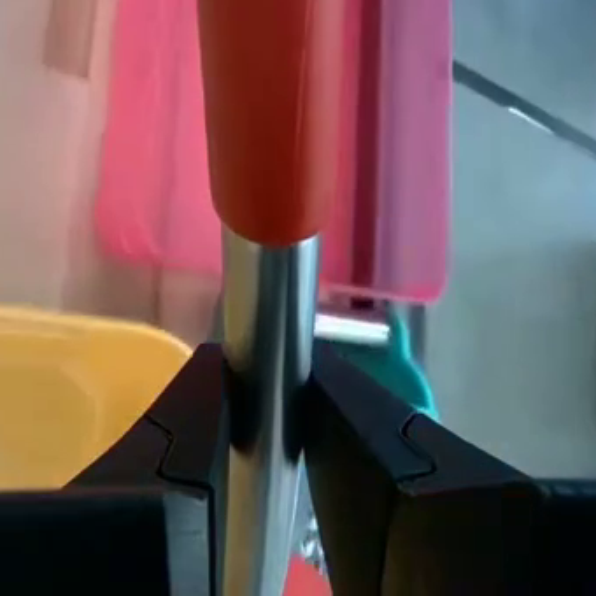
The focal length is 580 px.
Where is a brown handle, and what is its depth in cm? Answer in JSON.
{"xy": [269, 6], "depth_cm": 6.2}
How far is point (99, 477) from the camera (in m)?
0.060
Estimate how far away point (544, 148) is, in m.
2.176
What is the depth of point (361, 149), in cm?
36.4
